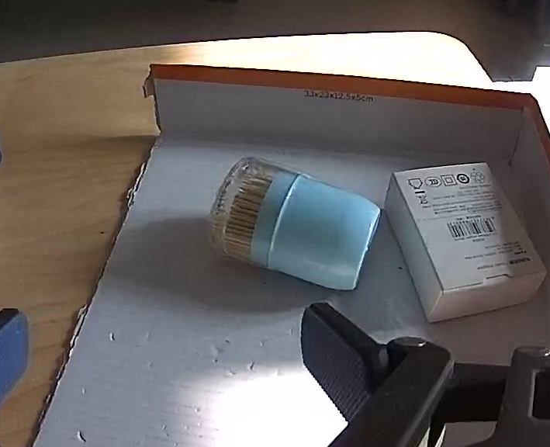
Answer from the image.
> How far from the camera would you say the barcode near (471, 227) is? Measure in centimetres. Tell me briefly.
Roughly 27.4 cm from the viewpoint.
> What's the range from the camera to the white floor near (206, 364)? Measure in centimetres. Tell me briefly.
Estimated at 25.1 cm.
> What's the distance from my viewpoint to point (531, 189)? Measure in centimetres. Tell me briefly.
That's 30.1 cm.
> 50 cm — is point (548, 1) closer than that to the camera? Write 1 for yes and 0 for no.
0
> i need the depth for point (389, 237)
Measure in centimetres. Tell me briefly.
30.3 cm from the camera.
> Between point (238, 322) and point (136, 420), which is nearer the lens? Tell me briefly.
The nearer one is point (136, 420).
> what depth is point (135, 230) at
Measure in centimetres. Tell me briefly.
It's about 30.6 cm away.
